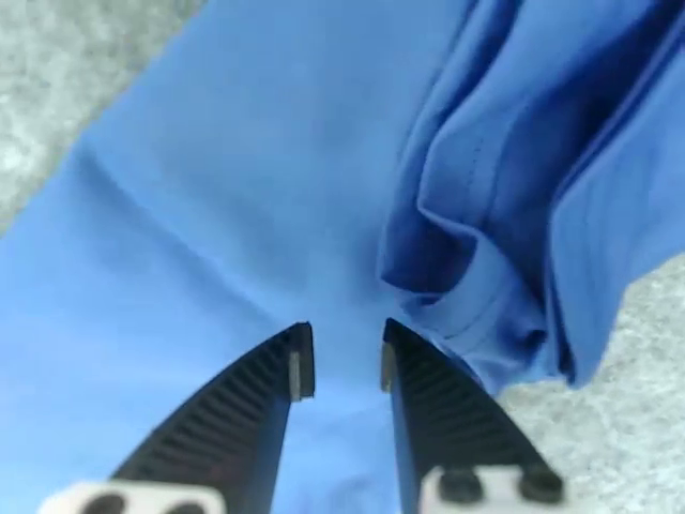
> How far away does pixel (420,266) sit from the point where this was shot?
about 12.3 cm
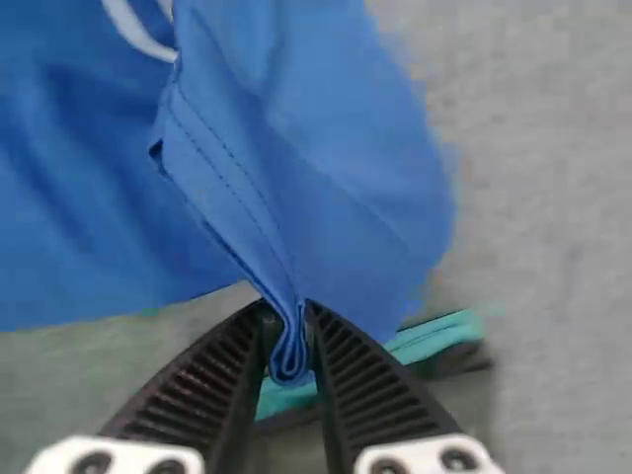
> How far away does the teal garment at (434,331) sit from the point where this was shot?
about 28.2 cm
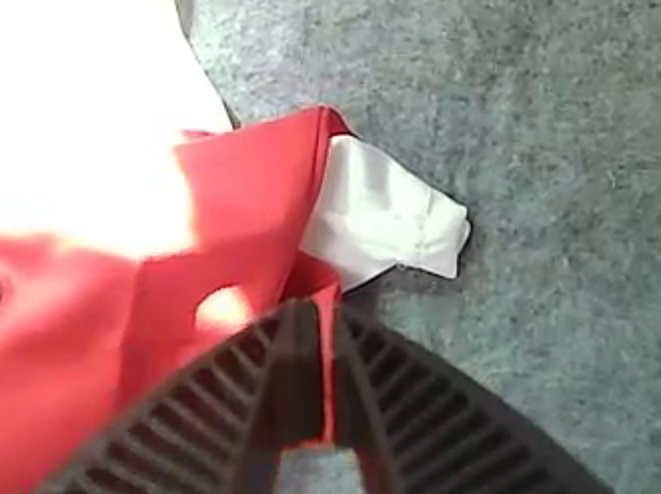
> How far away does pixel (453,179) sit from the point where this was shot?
about 28.3 cm
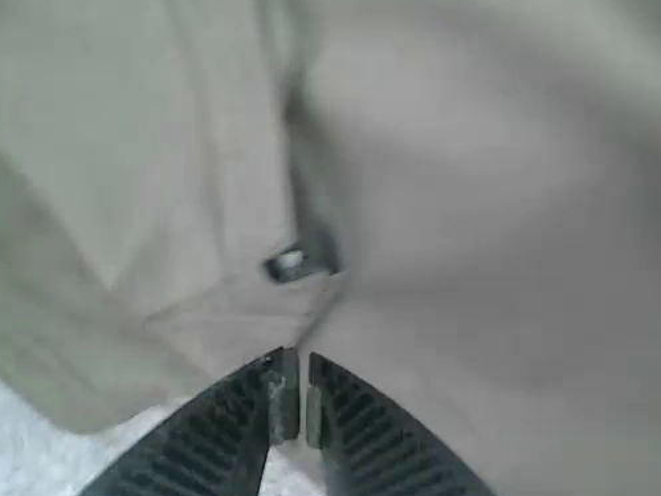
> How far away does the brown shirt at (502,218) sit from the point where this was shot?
about 13.9 cm
